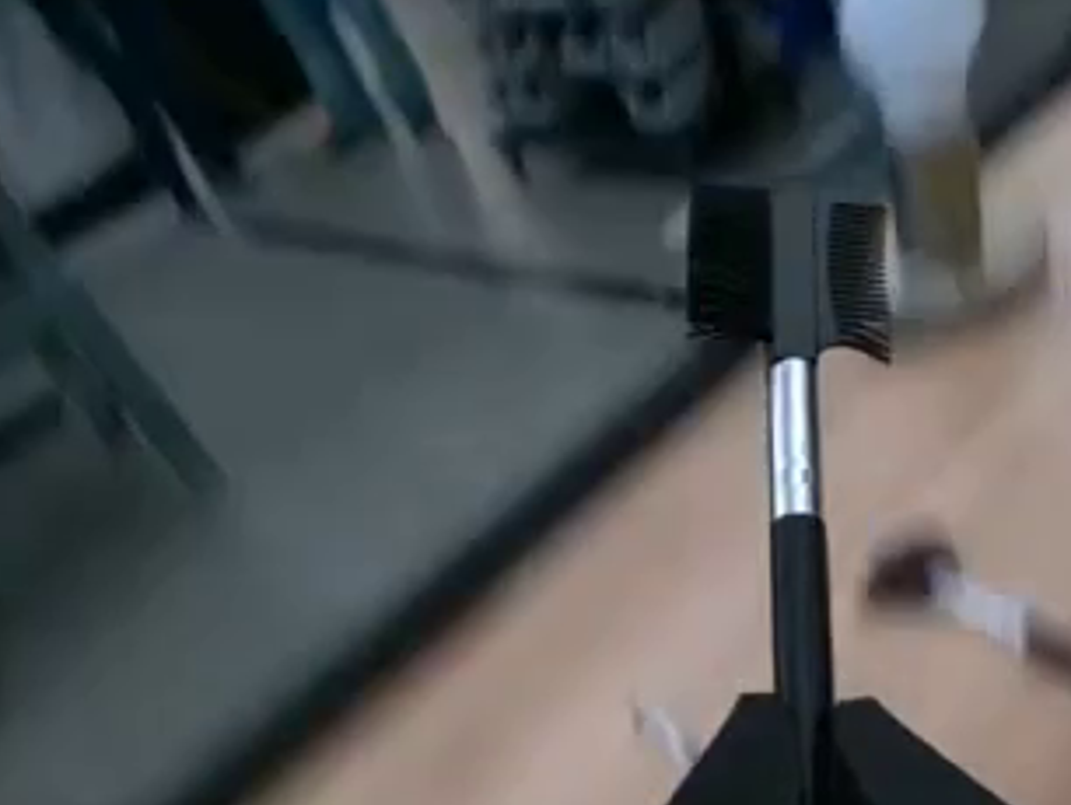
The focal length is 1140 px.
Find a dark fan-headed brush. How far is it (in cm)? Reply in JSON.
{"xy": [782, 250], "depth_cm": 13.3}
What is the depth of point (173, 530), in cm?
243.7
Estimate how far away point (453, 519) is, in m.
2.10
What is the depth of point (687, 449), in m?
0.51
